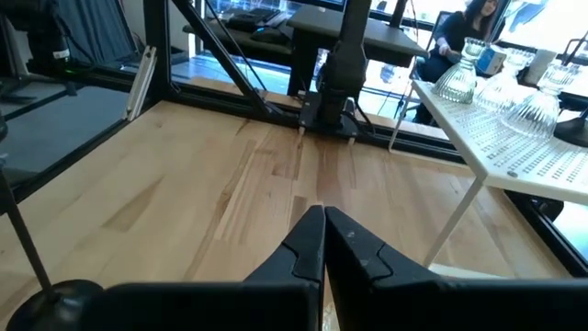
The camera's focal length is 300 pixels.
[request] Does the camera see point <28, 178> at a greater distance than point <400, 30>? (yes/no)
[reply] No.
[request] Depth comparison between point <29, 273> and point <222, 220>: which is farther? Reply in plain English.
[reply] That's point <222, 220>.
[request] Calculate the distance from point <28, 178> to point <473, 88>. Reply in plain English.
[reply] Estimated: 654 mm.
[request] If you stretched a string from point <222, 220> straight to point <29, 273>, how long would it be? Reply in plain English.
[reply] About 191 mm, straight-line.
